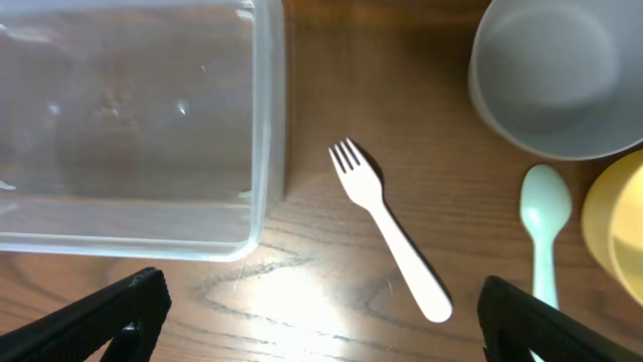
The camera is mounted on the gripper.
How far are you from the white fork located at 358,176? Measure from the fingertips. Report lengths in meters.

About 0.161 meters.

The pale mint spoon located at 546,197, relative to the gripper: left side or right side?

Right.

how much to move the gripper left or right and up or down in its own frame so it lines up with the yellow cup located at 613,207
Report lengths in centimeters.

17.7 centimeters to the right and 2.5 centimeters down.

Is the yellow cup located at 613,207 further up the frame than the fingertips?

Yes.

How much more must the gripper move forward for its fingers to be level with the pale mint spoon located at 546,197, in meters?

About 0.135 meters.

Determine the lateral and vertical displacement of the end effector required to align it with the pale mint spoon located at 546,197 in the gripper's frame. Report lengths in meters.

0.162 meters to the right and 0.037 meters down.

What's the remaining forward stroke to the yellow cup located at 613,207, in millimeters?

About 99 millimeters.

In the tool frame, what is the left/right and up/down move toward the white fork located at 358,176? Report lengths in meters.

0.029 meters to the right and 0.030 meters down.

